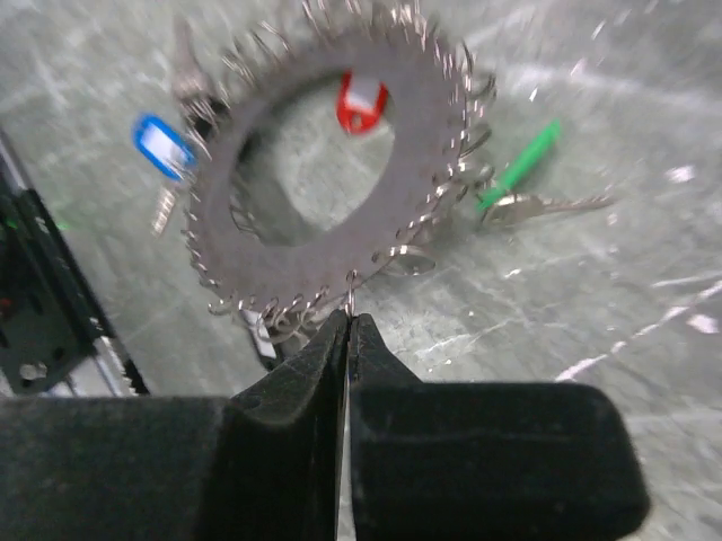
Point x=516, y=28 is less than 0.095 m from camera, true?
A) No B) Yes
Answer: A
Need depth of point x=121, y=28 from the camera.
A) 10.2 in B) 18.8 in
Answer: A
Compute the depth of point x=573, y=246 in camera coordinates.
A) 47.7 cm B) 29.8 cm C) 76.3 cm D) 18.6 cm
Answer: D
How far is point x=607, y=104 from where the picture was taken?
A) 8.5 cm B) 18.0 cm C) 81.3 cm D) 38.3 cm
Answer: B
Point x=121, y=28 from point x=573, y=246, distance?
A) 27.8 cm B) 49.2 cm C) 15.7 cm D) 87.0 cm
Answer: A
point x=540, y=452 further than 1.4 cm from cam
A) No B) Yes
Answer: B
